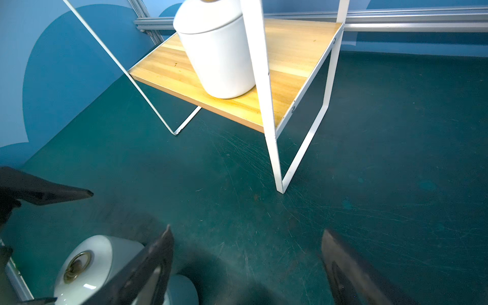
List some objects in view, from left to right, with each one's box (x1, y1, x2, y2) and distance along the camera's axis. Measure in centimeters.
white canister: [54, 235, 144, 305], 21.1 cm
white canister: [173, 0, 255, 99], 14.7 cm

